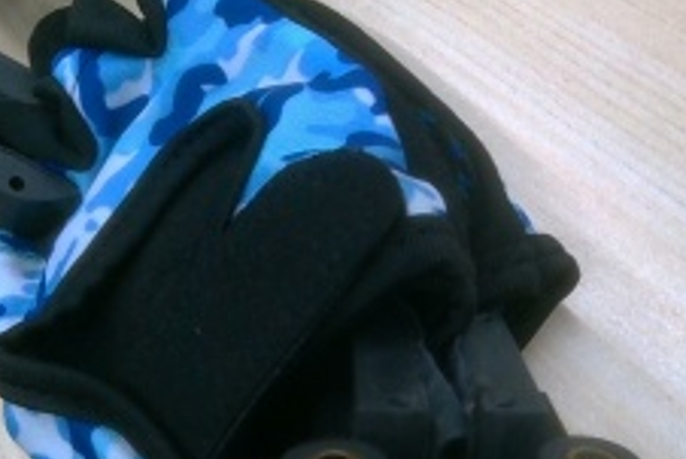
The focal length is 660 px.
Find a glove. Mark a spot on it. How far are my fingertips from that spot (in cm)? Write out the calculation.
Where the fingertips would meet: at (412, 348), depth ≈ 11.2 cm
Glove: at (295, 205), depth ≈ 8.8 cm
Ahead = object depth - fingertip depth = 8.8 - 11.2 = -2.4 cm
Right of the fingertips ≈ -1.7 cm
Down from the fingertips ≈ -2.1 cm
Straight-line distance = √(ahead² + right² + down²) = √((-2.4)² + (-1.7)² + (-2.1)²) = 3.6 cm
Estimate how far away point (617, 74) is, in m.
0.129
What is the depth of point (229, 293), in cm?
8.9
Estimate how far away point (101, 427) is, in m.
0.095
